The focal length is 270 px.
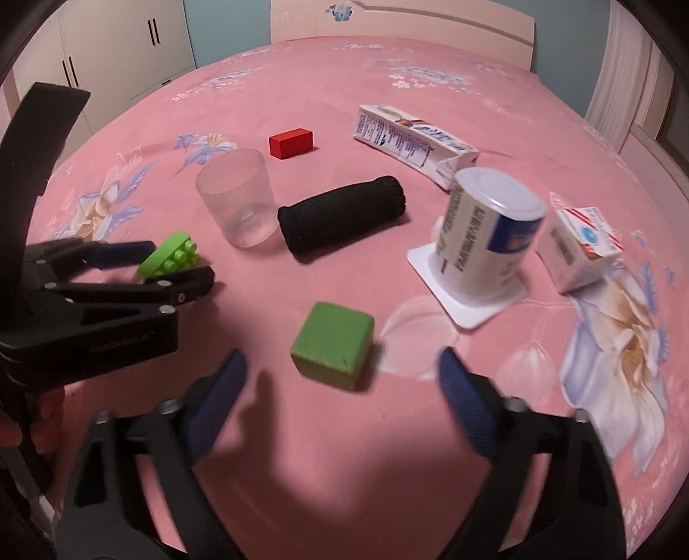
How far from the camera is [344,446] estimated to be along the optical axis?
10.2cm

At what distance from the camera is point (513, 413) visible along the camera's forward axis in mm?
62

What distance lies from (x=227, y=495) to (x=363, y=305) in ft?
0.41

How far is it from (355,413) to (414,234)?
12.1 cm

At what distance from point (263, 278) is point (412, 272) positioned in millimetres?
92

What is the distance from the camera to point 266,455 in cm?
9.9

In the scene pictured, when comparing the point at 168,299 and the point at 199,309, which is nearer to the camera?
the point at 168,299

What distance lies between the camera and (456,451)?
0.313 feet

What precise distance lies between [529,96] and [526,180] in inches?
26.75

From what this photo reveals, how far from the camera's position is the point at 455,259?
125mm

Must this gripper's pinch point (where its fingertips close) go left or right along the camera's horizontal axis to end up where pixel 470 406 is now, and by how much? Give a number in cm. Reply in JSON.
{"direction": "right", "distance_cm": 4.5}

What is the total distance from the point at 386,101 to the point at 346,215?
29.5 cm

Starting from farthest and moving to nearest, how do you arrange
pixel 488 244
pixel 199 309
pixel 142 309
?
pixel 199 309, pixel 488 244, pixel 142 309

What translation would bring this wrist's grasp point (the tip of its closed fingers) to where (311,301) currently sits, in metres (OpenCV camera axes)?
(-0.019, -0.025, 0.021)

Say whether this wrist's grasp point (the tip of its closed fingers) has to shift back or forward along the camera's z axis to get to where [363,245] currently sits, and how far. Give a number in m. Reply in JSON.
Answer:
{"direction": "forward", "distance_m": 0.042}

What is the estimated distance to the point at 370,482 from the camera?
0.09 m

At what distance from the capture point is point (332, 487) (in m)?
0.09

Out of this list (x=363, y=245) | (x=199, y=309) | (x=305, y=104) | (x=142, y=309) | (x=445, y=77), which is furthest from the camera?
(x=445, y=77)

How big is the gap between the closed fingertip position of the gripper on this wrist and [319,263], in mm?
62

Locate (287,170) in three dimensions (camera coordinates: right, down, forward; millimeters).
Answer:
(-49, -101, 221)

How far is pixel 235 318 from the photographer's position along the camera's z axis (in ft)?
0.47

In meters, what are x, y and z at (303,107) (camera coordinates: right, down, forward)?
(-0.055, -0.254, 0.320)

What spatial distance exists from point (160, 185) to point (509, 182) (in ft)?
1.00

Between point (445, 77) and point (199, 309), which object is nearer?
point (199, 309)

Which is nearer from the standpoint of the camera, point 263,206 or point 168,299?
point 168,299

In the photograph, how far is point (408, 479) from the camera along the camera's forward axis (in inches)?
3.56

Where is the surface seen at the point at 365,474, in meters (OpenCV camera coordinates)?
(0.010, 0.084, 0.093)
